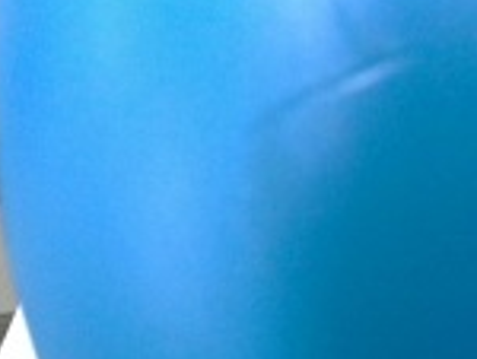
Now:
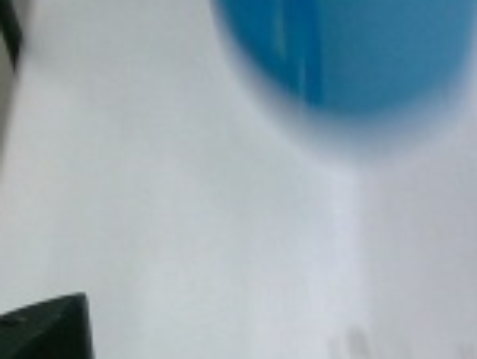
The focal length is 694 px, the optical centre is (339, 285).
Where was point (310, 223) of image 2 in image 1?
hidden
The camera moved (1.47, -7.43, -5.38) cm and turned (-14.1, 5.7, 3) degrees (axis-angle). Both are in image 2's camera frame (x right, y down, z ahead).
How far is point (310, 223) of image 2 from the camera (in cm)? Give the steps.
In image 1: hidden, so can't triangulate
Estimated depth ≈ 31.1 cm
